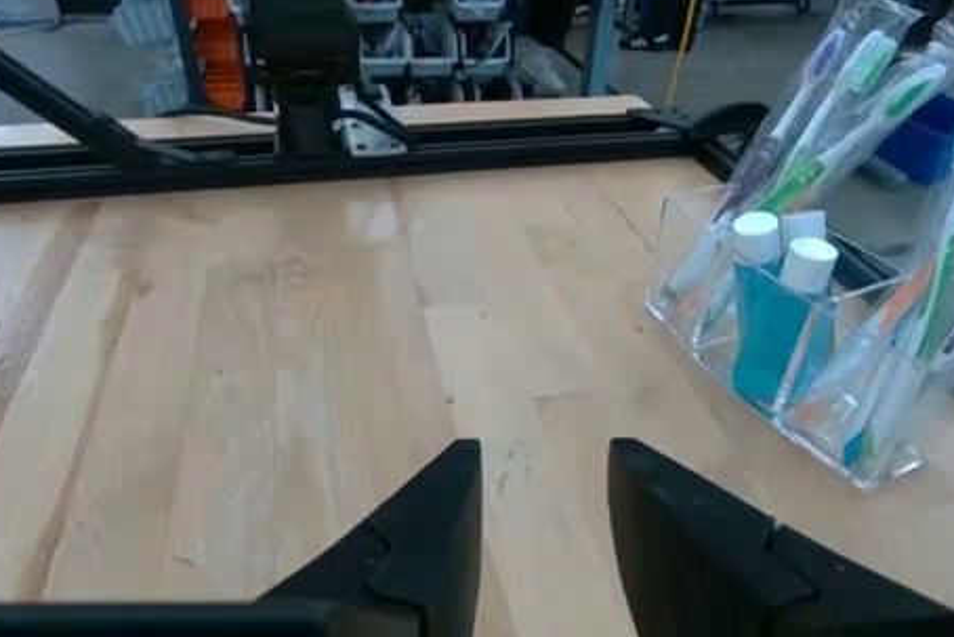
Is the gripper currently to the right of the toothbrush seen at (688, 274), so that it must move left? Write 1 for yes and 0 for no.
0
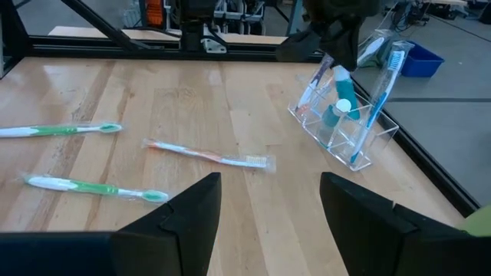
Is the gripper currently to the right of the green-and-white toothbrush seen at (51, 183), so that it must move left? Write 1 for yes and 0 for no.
1
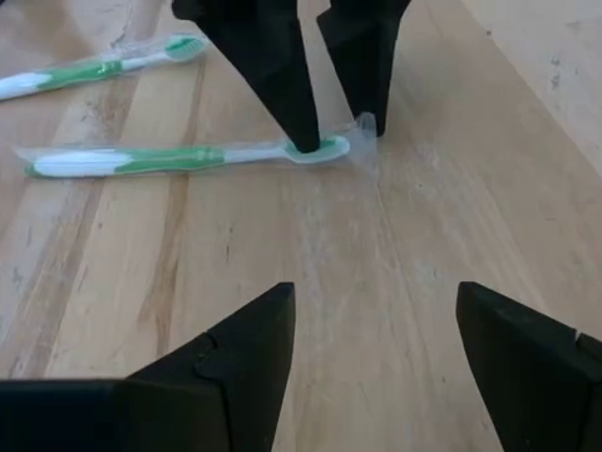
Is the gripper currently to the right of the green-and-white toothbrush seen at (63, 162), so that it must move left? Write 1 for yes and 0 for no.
1
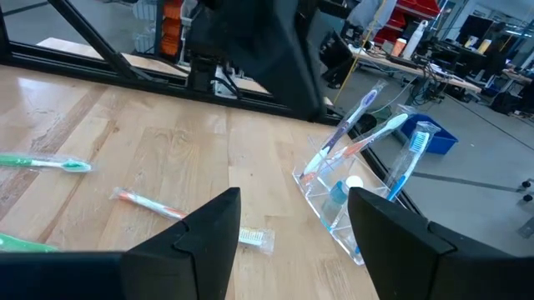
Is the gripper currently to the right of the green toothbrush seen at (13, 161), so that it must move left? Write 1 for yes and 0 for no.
1
